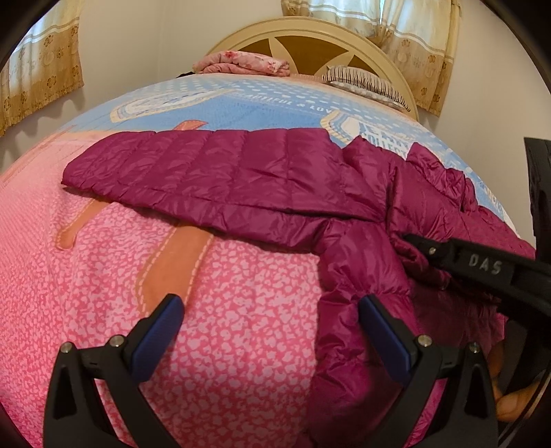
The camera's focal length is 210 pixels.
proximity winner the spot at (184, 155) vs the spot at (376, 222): spot at (376, 222)
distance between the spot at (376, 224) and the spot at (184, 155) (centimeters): 19.3
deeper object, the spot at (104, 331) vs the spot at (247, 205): spot at (247, 205)
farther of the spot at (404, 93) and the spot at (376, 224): spot at (404, 93)
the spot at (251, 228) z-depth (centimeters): 14.1
